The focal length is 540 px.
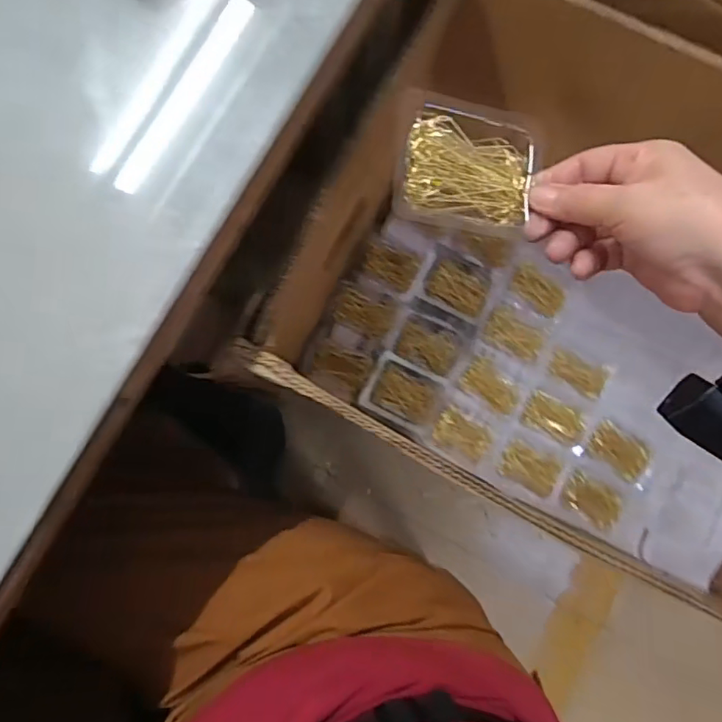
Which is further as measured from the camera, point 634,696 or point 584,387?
point 634,696

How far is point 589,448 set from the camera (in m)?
0.673

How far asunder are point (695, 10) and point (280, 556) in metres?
0.940

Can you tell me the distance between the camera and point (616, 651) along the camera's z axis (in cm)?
102.9

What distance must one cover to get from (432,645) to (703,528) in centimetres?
44.8

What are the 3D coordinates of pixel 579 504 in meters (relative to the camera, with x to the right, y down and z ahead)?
(0.265, 0.173, 0.654)

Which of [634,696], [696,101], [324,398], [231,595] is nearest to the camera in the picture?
[324,398]

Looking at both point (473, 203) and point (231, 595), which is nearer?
point (473, 203)

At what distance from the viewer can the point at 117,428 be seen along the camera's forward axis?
0.280m

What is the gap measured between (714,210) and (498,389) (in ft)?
1.437

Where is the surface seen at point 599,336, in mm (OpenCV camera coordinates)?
(308, -32, 696)

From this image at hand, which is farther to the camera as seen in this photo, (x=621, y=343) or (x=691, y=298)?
(x=621, y=343)

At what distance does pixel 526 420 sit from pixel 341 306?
27.4 centimetres

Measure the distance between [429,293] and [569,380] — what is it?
210 millimetres

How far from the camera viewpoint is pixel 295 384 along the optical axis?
13.45 inches

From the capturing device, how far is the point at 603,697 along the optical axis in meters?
1.031

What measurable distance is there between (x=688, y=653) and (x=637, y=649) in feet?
0.285

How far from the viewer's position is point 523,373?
681mm

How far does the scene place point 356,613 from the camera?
0.405 m

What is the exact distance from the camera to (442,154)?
0.975 feet

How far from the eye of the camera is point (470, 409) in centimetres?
67.5

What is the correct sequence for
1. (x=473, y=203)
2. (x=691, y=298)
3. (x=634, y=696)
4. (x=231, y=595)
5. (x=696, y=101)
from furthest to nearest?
(x=634, y=696), (x=696, y=101), (x=231, y=595), (x=473, y=203), (x=691, y=298)

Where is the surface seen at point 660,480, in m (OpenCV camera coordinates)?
(0.376, 0.150, 0.678)
